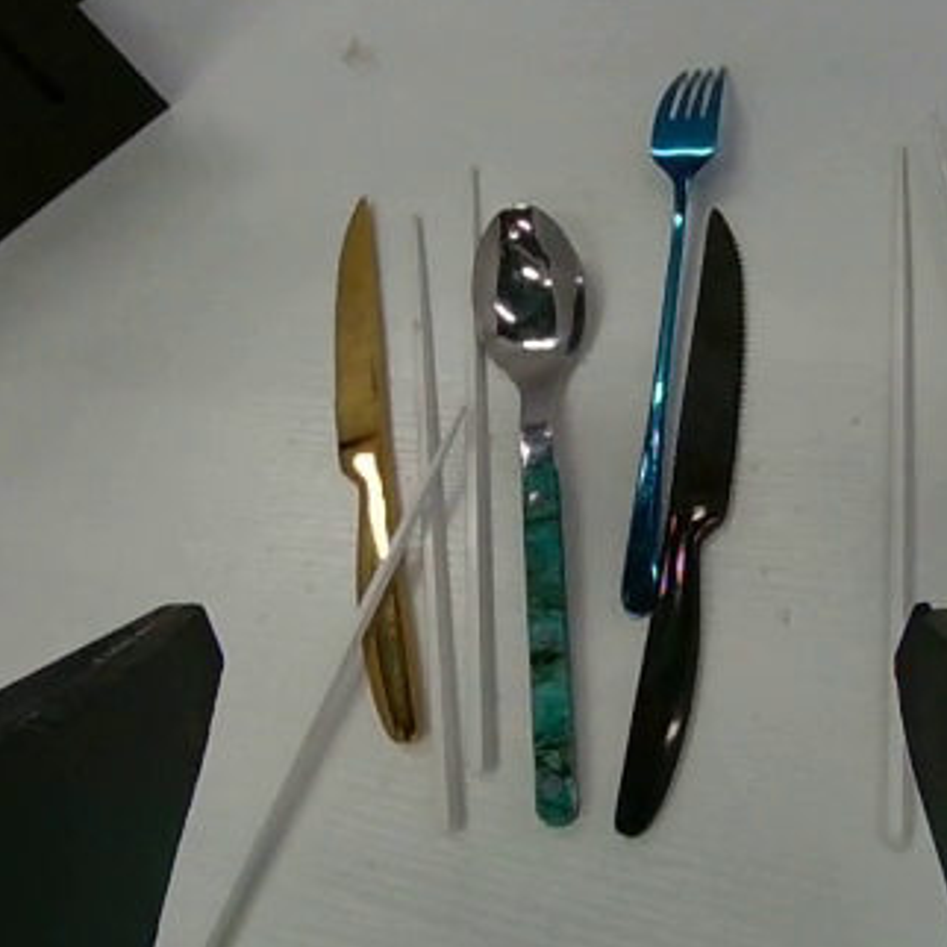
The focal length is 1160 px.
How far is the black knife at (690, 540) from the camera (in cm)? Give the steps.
Physical span ≈ 19.7 cm
Opposite edges: (645, 831), (736, 247)
Span in pixels = sqrt((736 - 645)^2 + (831 - 247)^2) = 591 px
Depth = focal length * physical span / span in pixels = 1160 * 19.7 / 591 = 38.7 cm
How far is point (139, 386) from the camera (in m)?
0.462
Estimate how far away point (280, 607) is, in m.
0.408
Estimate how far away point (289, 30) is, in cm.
51.0
